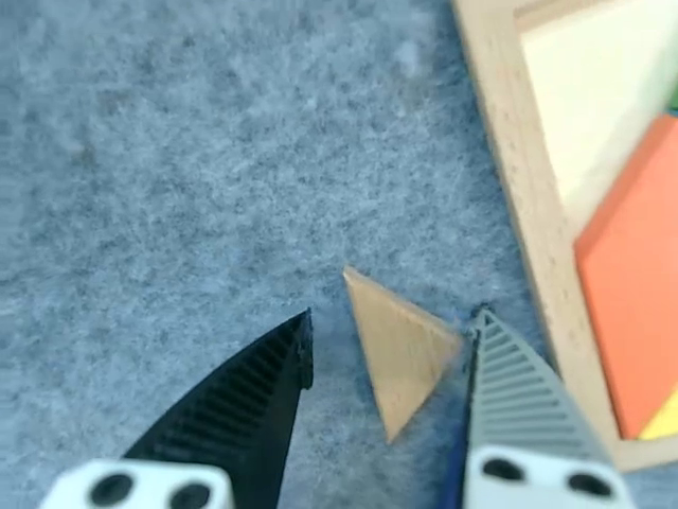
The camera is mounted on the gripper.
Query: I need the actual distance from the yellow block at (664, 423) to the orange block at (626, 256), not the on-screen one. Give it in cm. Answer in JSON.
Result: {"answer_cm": 4.2}
